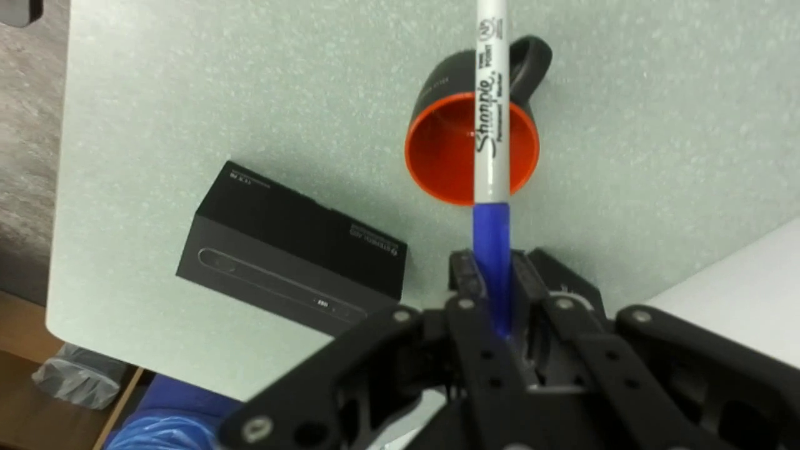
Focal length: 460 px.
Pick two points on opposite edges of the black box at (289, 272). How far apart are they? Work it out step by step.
True size ≈ 12.1 cm
Endpoints: (273, 312), (319, 205)
Apparent size = √((319 − 273)² + (312 − 205)²) = 116 px
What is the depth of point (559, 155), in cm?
40.3
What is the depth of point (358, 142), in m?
0.41
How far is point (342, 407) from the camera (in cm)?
9.4
